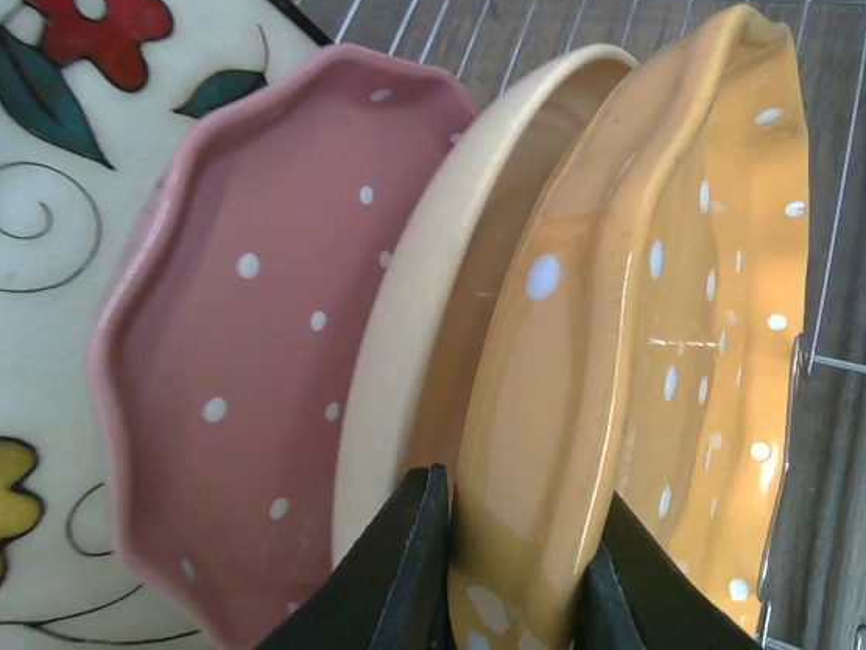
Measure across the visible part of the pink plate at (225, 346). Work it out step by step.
Real span: about 15.1 cm
Edge pixels: (168, 591), (341, 46)
Span in the image = sqrt((341 - 168)^2 + (591 - 46)^2) = 572 px
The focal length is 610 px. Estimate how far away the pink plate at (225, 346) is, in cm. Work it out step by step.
Depth = focal length * real span / span in the image = 610 * 15.1 / 572 = 16.1 cm
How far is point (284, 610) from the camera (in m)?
0.188
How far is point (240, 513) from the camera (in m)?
0.178
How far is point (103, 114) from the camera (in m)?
0.172
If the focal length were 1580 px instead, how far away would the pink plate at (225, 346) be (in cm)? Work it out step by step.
Depth = focal length * real span / span in the image = 1580 * 15.1 / 572 = 41.7 cm
